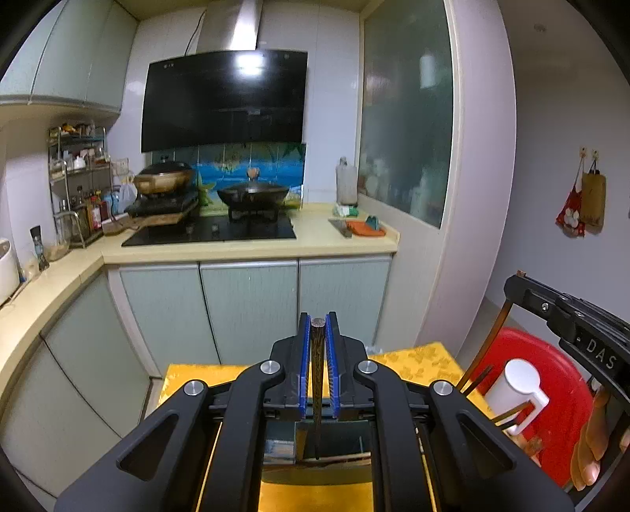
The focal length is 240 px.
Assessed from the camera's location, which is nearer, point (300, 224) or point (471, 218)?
point (471, 218)

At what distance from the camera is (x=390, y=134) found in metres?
0.92

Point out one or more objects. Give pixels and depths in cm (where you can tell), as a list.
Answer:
- red stool [551,394]
- grey utensil holder [335,437]: 23.5 cm
- yellow-clothed desk [414,354]: 52.0 cm
- patterned dark chopstick [317,378]
- white cylinder [516,386]

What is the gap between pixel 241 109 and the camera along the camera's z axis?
0.96 meters

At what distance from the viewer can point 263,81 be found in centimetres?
92.0

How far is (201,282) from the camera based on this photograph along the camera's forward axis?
830 millimetres

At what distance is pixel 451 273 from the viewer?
27.92 inches

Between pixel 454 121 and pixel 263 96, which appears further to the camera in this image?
pixel 263 96

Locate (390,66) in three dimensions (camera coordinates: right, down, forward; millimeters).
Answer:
(346, -892, 807)

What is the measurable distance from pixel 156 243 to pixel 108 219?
18.42 inches

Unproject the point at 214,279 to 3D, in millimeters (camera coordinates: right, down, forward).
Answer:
(-367, 67, 835)

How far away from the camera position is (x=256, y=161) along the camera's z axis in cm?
120.7

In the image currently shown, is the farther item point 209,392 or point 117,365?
point 117,365

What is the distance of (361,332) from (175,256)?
2.840 ft

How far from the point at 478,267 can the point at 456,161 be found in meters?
0.40

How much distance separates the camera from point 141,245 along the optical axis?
2.575 feet

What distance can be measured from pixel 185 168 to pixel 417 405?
112.4cm

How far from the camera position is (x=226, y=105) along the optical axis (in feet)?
3.07
